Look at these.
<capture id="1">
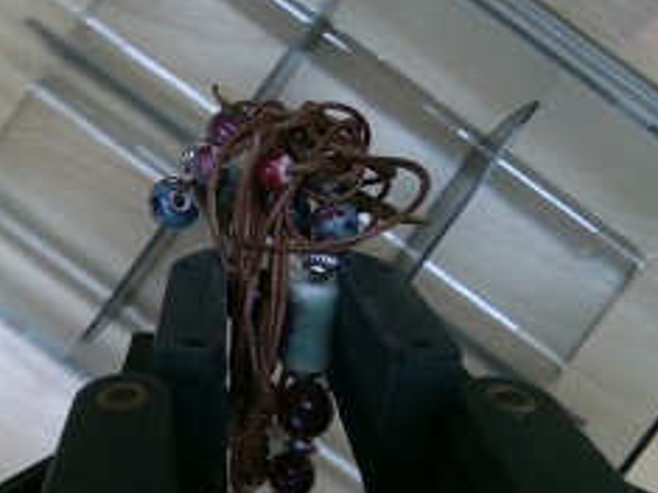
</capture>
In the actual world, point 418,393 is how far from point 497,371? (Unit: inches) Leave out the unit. 4.8
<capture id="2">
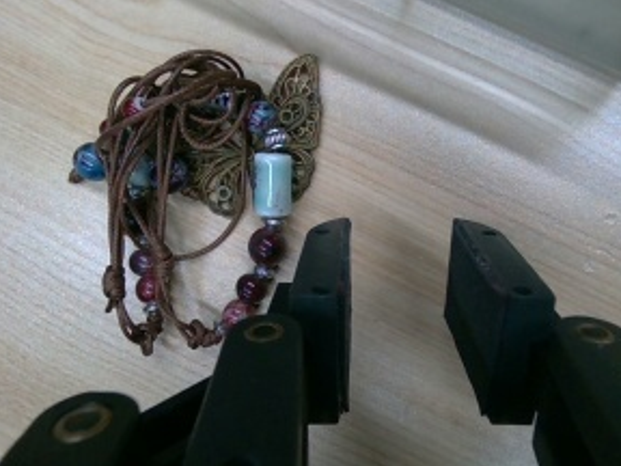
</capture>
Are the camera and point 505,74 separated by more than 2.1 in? yes
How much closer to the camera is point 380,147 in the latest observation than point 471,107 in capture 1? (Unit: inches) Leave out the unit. 2.6
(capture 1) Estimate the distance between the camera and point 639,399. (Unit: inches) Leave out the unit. 6.5
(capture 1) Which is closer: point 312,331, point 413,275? point 312,331
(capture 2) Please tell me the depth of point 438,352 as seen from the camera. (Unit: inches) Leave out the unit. 4.6
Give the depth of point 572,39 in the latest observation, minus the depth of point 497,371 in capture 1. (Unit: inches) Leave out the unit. -3.2
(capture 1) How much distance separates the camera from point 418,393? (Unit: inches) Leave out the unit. 3.0
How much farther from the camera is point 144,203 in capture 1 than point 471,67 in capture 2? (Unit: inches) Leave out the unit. 2.3
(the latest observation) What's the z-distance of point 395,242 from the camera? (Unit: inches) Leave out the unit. 4.8
